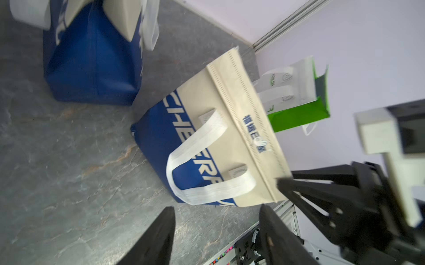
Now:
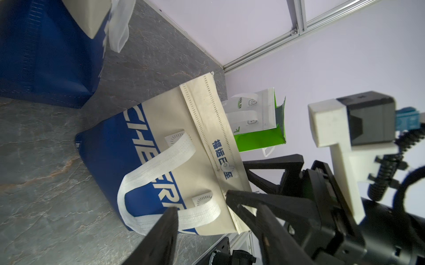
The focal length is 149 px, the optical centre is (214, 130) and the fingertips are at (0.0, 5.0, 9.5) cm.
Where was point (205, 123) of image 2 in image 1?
[234, 100]
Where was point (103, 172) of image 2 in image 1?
[154, 153]
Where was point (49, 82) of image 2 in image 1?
[107, 87]
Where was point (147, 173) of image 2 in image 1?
[187, 150]
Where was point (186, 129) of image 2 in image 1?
[216, 107]
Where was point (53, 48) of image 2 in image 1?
[106, 57]
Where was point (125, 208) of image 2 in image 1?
[173, 182]
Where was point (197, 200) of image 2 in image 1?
[233, 173]
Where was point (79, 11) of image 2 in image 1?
[119, 20]
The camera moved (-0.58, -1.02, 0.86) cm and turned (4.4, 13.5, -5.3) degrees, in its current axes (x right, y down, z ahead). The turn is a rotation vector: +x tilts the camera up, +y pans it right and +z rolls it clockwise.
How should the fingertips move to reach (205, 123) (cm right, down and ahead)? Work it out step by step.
Same point in image 1: (234, 100)
Lens distortion: small, but non-square pixels can throw off triangulation
Depth by eye ≈ 15.0 cm
Right of the camera = (x - centre x) × depth / focal length = (205 - 214) × 15.0 / 149 = -0.9 cm
Down from the camera = (y - centre y) × depth / focal length = (123 - 130) × 15.0 / 149 = -0.7 cm
Offset = (right, down, depth) - fingertips = (-0.9, -0.7, 15.0) - (0.0, 5.0, 9.5) = (-0.9, -5.7, 5.5) cm
Between the fingers? no
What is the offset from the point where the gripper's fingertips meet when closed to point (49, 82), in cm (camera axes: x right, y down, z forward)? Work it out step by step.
Same point in image 1: (107, 87)
Lens distortion: small
Corrected for the turn = (107, 87) rotated by (-4.4, -13.5, 5.3) degrees = (51, 77)
Disparity in y = 77 - 82 = -5 px, too small to triangulate
Depth by eye ≈ 18.9 cm
Right of the camera ≈ -20.9 cm
Down from the camera ≈ -5.7 cm
Offset = (right, down, depth) - fingertips = (-20.9, -5.7, 18.9) - (0.0, 5.0, 9.5) = (-20.9, -10.7, 9.4) cm
Between the fingers? no
